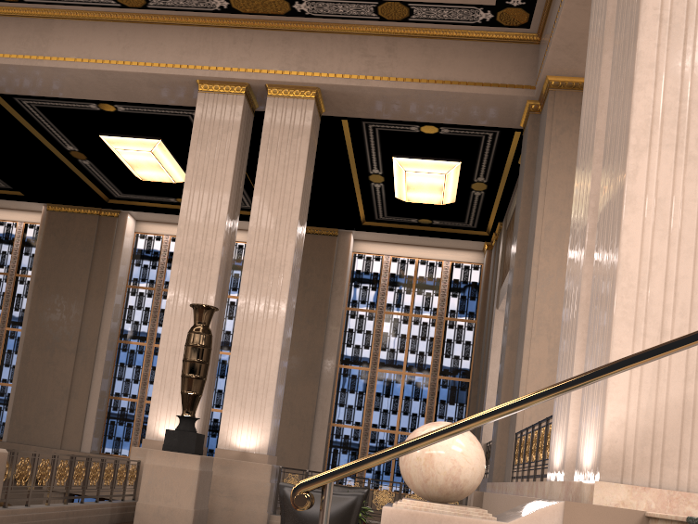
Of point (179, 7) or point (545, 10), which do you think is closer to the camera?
point (545, 10)

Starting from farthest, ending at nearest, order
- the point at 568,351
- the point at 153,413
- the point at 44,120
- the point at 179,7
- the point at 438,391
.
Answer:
the point at 438,391, the point at 44,120, the point at 179,7, the point at 153,413, the point at 568,351

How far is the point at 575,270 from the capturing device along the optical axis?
598 cm

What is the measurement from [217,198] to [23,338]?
9.24 meters

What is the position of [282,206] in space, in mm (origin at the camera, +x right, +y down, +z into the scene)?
(-948, -773, 11709)

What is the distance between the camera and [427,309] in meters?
18.6

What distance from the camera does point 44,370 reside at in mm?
18277

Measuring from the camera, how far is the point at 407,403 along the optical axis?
713 inches

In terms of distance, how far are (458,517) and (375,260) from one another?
14.8 meters

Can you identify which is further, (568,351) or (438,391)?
(438,391)

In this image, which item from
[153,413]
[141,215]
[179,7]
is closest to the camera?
[153,413]

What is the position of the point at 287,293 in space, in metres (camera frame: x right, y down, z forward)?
(-0.85, 0.44, 11.37)

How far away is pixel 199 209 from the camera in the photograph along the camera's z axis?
465 inches

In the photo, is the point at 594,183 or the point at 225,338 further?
the point at 225,338

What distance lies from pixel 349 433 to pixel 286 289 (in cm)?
753

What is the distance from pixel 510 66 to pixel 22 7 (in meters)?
7.23

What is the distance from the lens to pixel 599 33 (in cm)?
633

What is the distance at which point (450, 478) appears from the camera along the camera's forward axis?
4497 mm

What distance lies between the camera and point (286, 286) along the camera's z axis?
449 inches

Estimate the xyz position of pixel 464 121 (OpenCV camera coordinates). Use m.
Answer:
(1.70, -2.06, 12.60)

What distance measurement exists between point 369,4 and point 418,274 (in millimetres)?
8290

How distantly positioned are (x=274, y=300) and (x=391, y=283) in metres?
7.77

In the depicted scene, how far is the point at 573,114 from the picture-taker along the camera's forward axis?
1096cm
